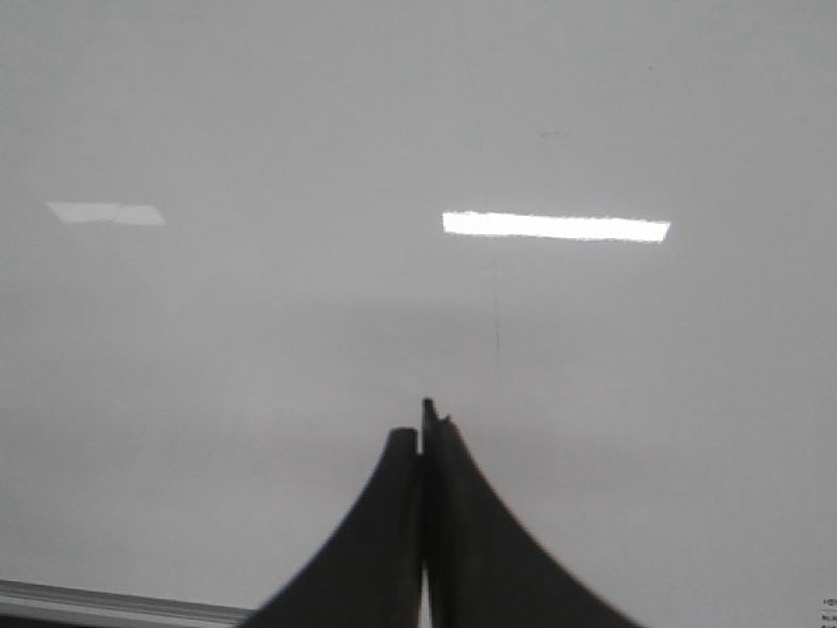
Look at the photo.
How far away from the fingertips is the whiteboard at pixel (262,118)? Use a full sentence. -> Measured from the fingertips, the whiteboard at pixel (262,118) is 24.9 cm away.
To get my fingers lined up with the edge strip at pixel (105,605), which way and how far do I move sideways? Use a full sentence. -> The horizontal offset in the image from the tool tip to the edge strip at pixel (105,605) is 16.8 cm left.
Quick check: fingertips to the edge strip at pixel (105,605), along the approach axis, how far? Use a full sentence. -> The fingertips would draw even with the edge strip at pixel (105,605) after a forward move of 16.7 cm.
in the cam frame, jaws up or down toward the edge strip at pixel (105,605)
Use a full sentence. -> To face the edge strip at pixel (105,605) head-on, the arm should shift in its camera frame down.
